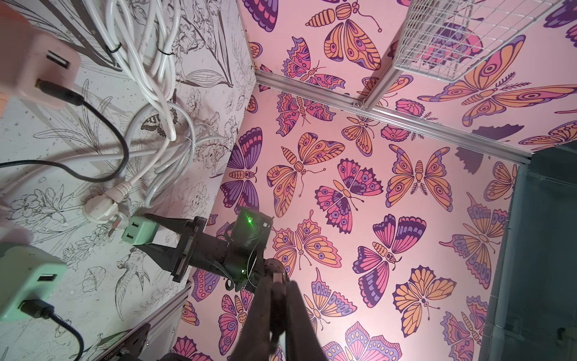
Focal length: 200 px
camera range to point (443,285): 64 centimetres
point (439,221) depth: 67 centimetres
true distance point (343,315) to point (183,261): 56 centimetres
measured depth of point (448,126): 66 centimetres
